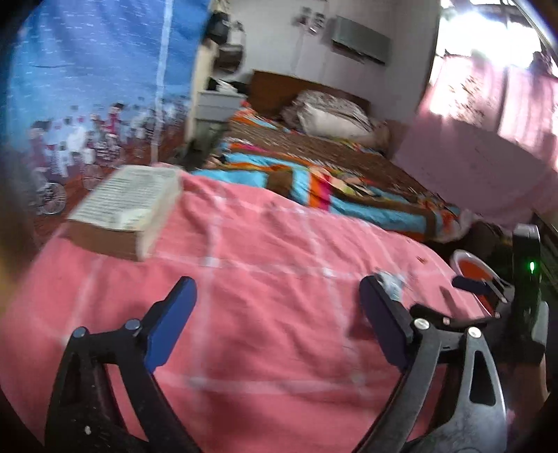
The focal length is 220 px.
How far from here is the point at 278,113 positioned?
2080mm

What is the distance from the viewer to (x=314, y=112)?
5.615ft

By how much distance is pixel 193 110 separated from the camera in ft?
5.401

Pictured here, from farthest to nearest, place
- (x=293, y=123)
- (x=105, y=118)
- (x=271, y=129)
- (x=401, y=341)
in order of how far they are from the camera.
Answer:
(x=293, y=123), (x=271, y=129), (x=105, y=118), (x=401, y=341)

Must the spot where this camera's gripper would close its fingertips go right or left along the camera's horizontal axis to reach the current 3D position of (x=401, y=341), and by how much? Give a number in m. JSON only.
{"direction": "right", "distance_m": 0.048}

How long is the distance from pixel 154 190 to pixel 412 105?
2210 millimetres

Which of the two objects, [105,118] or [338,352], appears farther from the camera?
[105,118]

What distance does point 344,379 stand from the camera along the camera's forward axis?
11.2 centimetres

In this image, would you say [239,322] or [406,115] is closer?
[239,322]

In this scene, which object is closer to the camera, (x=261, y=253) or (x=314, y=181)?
(x=261, y=253)

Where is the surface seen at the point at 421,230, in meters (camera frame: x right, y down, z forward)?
(0.512, 0.027, 0.628)

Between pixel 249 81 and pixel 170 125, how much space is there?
1.406 meters

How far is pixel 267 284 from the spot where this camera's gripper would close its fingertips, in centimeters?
4.2

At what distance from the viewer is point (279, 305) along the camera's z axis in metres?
0.156

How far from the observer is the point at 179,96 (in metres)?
1.083

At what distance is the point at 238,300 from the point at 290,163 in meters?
0.685

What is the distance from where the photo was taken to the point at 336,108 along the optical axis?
69.74 inches

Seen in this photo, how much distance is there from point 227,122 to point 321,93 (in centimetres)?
98.3

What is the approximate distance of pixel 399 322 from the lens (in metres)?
0.070

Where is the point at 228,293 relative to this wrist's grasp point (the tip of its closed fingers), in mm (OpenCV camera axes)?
(-35, 19, 24)

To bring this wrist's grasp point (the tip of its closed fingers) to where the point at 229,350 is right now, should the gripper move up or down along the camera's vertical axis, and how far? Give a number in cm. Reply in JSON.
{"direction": "down", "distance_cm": 4.8}

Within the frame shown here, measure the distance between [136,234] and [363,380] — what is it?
204 millimetres

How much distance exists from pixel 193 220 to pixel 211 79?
222.9 centimetres

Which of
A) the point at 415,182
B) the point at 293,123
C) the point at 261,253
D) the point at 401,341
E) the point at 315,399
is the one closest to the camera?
the point at 401,341

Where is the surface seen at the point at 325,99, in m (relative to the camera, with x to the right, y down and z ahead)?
(0.486, -1.182, 1.790)

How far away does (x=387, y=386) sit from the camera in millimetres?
105

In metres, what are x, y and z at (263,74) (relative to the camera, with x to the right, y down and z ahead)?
(-0.130, -1.601, 1.915)
